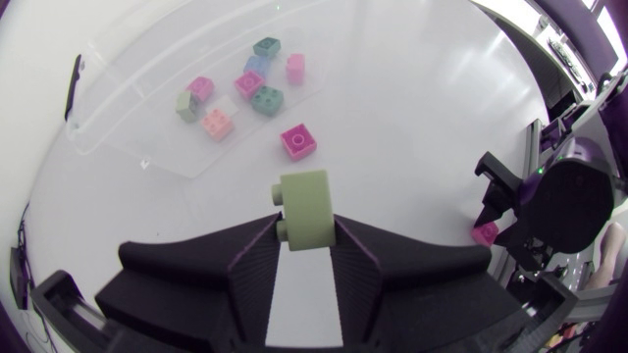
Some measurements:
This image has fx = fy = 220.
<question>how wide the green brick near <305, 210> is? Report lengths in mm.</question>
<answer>20 millimetres</answer>
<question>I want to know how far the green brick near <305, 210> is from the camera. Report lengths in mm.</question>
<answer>90 millimetres</answer>
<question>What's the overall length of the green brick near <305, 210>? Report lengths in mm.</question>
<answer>33 millimetres</answer>
